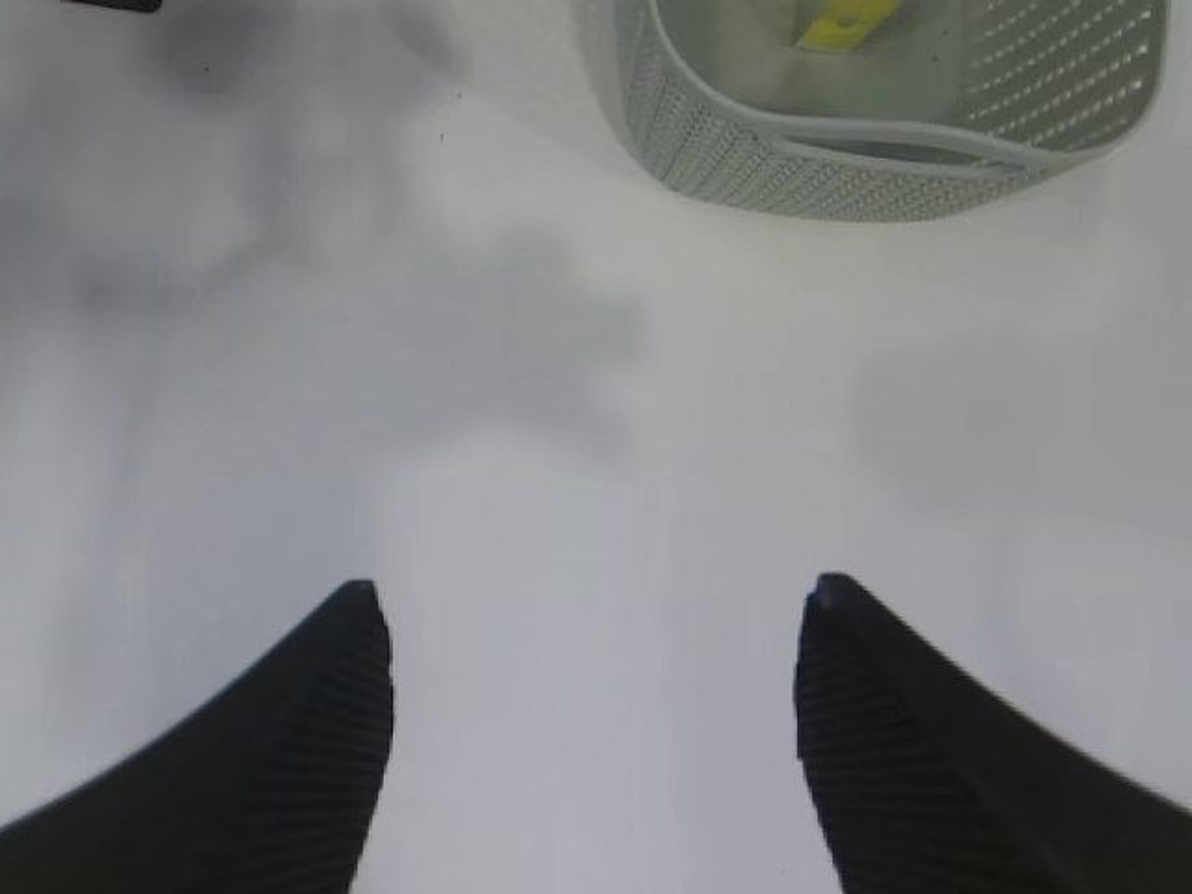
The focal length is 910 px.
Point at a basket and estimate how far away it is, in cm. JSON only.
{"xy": [839, 157], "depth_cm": 24.8}
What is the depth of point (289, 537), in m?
0.29
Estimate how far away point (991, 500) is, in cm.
32.7
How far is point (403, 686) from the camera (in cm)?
28.9
